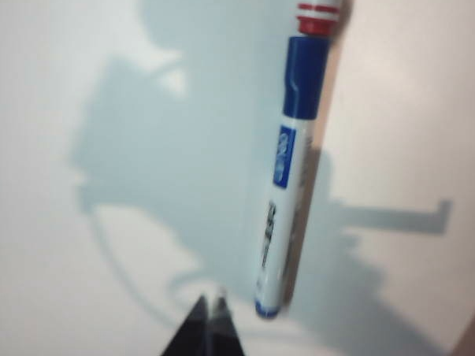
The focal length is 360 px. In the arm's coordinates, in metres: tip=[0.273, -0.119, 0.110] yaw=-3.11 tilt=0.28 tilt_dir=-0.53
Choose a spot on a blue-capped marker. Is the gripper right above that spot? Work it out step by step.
Blue-capped marker: pixel (290, 175)
Where the gripper would land: (266, 191)
Error right in the image: about 0.010 m
Error up in the image: about 0.012 m
Image right, in the arm's axes = (cos(yaw), sin(yaw)) = (cos(-3.11), sin(-3.11)) = (-1.000, -0.032)
Image up, in the arm's axes = (-sin(yaw), cos(yaw)) = (0.032, -1.000)
Move = error right * image right + error up * image up = 0.010 * (-1.000, -0.032) + 0.012 * (0.032, -1.000) = (-0.010, -0.012) m
Target = tip + move = (0.273, -0.119) + (-0.010, -0.012) = (0.263, -0.131) m
Length of the move = sqrt((-0.010)^2 + (-0.012)^2) = 0.016 m
Lined up (within 0.02 m)? 0.016 < 0.02, so yes
